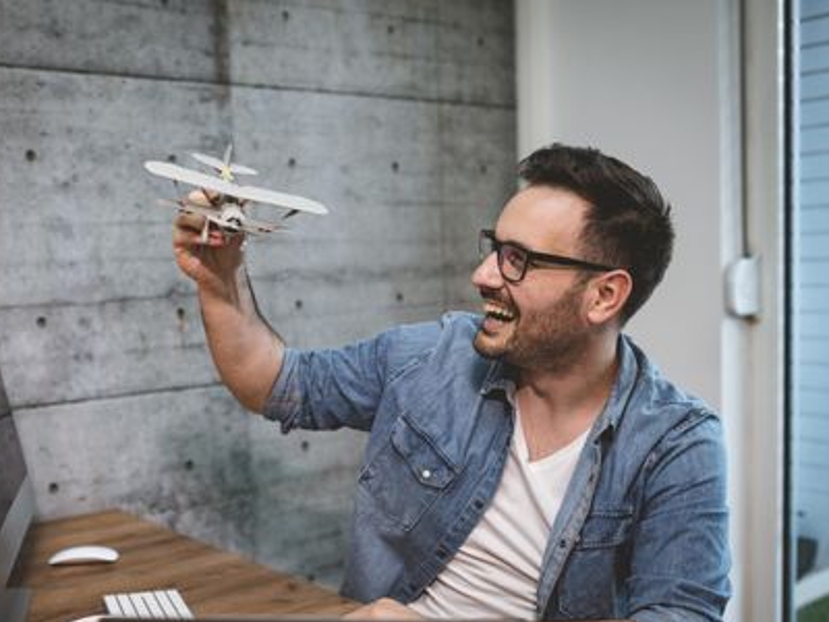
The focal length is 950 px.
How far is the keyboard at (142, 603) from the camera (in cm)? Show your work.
Endpoints: (103, 603), (187, 604)
Actual span ≈ 12.8 cm
Span in the image = √((187 - 103)² + (604 - 603)²) = 84 px
Distance = focal length · actual span / span in the image = 950 · 12.8 / 84 = 144.8 cm
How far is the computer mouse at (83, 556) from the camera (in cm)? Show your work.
Endpoints: (49, 558), (119, 555)
Actual span ≈ 12.9 cm
Span in the image = √((119 - 49)² + (558 - 555)²) = 70 px
Distance = focal length · actual span / span in the image = 950 · 12.9 / 70 = 175.1 cm
